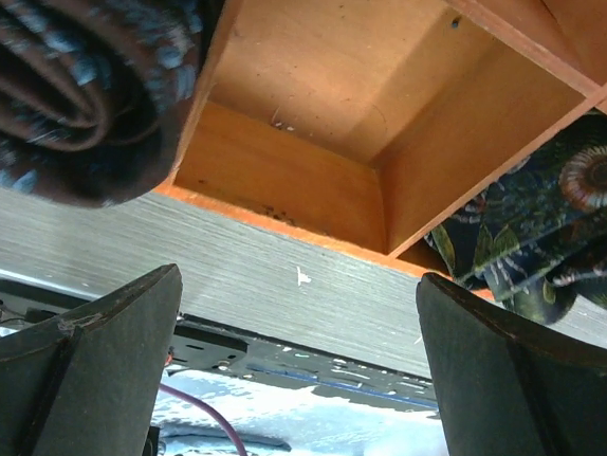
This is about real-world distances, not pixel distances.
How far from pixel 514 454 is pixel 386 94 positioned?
0.394 ft

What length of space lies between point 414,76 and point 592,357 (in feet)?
0.35

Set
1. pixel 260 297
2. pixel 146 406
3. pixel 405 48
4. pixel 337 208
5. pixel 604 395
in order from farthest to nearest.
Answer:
pixel 260 297
pixel 337 208
pixel 405 48
pixel 146 406
pixel 604 395

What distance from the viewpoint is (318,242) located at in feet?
0.50

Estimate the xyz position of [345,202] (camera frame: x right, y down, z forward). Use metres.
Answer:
(0.017, -0.010, 0.165)

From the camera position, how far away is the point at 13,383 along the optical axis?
6.3 centimetres

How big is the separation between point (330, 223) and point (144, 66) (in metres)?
0.09

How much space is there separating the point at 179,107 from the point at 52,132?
0.03 meters

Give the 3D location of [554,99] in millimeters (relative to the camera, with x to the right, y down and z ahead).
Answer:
(68, -35, 111)

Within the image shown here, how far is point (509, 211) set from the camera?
0.15m

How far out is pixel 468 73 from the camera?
146mm

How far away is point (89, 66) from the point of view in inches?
3.20

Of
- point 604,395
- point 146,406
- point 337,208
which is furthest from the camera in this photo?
point 337,208

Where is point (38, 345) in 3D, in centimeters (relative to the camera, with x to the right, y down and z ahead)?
(-4.9, 2.2, 7.6)

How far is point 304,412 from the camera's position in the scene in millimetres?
550

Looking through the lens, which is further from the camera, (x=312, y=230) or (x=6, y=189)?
(x=6, y=189)

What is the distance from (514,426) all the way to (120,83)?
0.350 ft

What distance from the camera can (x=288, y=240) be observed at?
23.4 centimetres

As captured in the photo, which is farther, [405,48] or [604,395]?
[405,48]

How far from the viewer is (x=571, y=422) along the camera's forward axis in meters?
0.07

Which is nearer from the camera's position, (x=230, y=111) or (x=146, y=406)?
(x=146, y=406)

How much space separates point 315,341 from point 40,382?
0.978 ft

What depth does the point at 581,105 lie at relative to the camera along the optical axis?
4.09 inches
